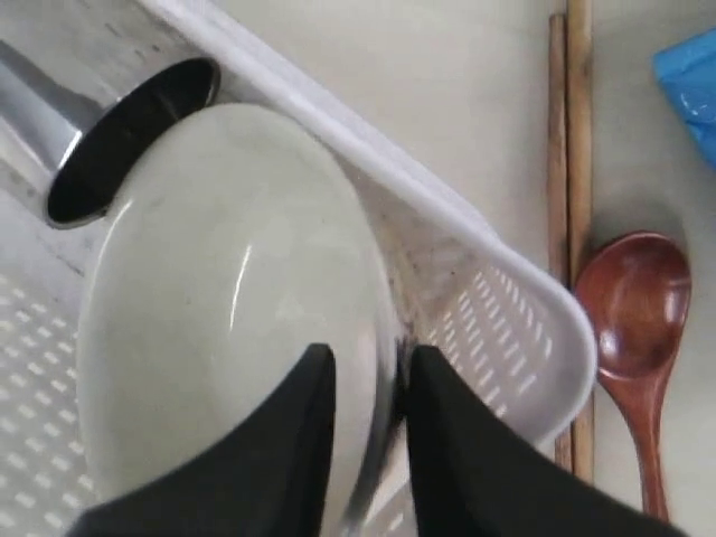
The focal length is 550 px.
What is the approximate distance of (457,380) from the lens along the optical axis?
99 millimetres

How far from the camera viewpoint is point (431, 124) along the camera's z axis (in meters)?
0.181

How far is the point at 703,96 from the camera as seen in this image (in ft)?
0.494

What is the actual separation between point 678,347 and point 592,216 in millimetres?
52

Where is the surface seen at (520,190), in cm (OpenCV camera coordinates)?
(5.4, -1.9, 18.2)

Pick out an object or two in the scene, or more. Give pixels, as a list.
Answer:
- pale round bowl (224, 290)

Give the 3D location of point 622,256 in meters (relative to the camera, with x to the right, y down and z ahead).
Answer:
(0.082, 0.003, 0.172)

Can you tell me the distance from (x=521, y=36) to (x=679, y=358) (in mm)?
120

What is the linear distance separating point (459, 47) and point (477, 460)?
0.136 meters

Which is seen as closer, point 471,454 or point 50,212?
point 471,454

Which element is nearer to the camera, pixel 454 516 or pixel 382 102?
pixel 454 516

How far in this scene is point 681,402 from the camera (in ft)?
0.635

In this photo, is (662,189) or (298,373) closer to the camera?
(298,373)

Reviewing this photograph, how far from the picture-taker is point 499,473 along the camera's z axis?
0.069 m

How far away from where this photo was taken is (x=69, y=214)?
0.150m

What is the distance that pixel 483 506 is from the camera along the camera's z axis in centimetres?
6.0

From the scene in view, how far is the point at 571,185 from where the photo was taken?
0.177 meters
